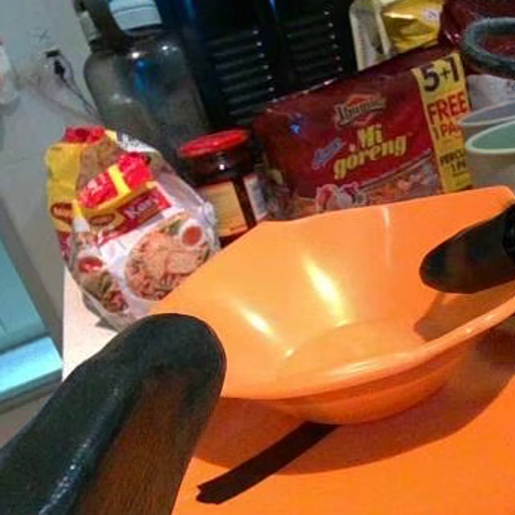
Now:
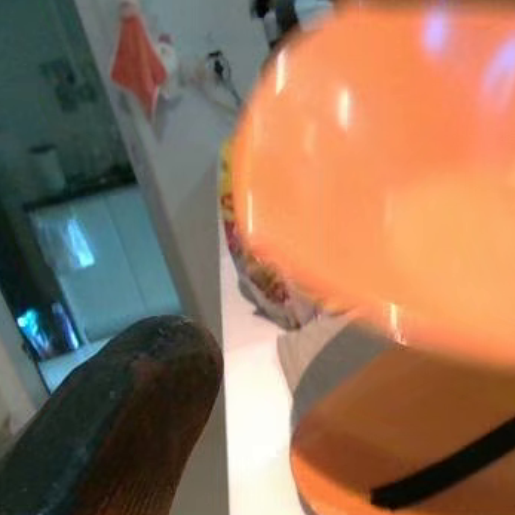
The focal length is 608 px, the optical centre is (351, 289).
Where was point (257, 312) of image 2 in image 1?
[100, 323]
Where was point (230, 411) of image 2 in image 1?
hidden
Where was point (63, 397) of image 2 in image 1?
on the gripper
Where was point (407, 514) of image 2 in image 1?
[230, 504]
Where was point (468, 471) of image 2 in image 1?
[289, 455]
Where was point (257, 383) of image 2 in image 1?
hidden
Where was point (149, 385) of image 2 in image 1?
on the gripper
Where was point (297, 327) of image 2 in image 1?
hidden
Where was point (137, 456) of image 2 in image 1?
on the gripper
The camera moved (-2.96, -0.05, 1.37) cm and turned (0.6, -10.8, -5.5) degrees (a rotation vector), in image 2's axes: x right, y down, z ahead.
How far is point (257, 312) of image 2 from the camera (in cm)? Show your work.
Match in image 1: (100, 323)
Lens distortion: small
With the camera's turn undone = (100, 323) rotated by (-0.6, 10.8, 5.5) degrees = (223, 310)
Shift in x = 223 - 257 = -34 px
Pixels from centre = 223 - 351 = -128 px
Depth = (focal length × move right - pixels from centre × move ahead) / shift = (608 × (-2.96) - (-128) × 1.37) / (-34) = (-1799.68 - (-175.36)) / (-34) = -1624.32 / (-34) = 47.8 cm
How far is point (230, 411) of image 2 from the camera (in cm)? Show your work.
Match in image 1: hidden, so can't triangulate
Estimated depth ≈ 34.5 cm
